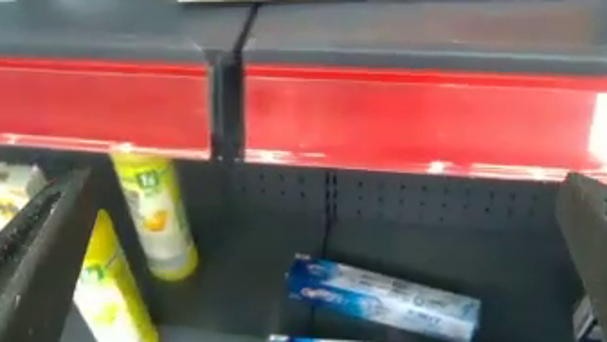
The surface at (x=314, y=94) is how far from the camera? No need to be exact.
about 235 mm
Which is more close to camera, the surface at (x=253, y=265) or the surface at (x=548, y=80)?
the surface at (x=548, y=80)
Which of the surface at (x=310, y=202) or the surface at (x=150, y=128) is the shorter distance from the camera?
the surface at (x=150, y=128)
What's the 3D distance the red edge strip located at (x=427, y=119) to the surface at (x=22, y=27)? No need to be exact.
about 180 mm
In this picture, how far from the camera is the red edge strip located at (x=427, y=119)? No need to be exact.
about 231 mm
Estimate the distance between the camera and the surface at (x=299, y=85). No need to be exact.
about 235 mm
